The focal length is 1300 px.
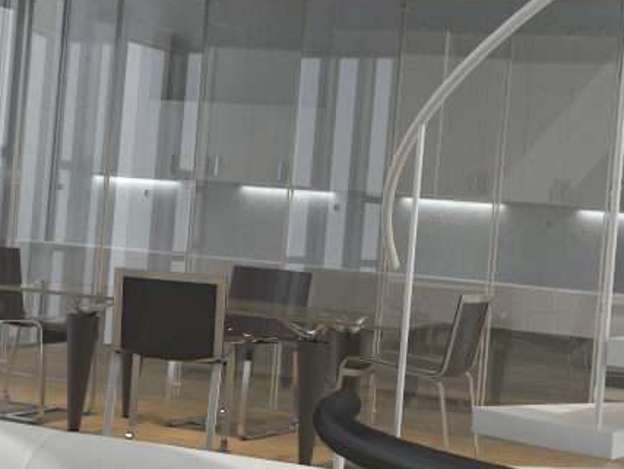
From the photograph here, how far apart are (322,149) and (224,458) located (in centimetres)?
577

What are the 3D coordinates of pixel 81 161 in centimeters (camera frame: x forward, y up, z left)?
(881, 50, 158)

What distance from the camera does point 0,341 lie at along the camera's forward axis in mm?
8932

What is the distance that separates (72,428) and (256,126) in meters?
2.48

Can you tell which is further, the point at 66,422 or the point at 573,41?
the point at 573,41

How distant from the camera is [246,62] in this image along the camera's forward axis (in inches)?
331

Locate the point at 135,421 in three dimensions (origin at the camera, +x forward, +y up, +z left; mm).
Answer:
(6777, -980, 928)

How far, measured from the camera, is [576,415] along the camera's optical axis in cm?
302

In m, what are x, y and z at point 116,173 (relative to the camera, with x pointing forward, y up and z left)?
(8.73, 0.41, 1.32)

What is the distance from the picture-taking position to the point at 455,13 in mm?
7971

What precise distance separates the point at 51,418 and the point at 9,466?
4739 mm

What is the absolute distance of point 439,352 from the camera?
7.97 m

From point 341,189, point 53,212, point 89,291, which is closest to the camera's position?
point 89,291

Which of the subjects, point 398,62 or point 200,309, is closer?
point 200,309

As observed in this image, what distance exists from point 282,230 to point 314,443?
1.68 metres

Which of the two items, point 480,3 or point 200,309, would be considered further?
point 480,3

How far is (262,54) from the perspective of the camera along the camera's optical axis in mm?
8390

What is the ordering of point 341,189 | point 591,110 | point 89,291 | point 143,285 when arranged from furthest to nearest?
1. point 341,189
2. point 591,110
3. point 89,291
4. point 143,285

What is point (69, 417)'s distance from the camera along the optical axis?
6878 millimetres

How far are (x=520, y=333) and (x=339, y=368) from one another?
67.9 inches

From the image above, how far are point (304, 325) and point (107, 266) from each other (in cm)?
146

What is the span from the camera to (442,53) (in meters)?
7.99

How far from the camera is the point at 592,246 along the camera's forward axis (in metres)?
7.66
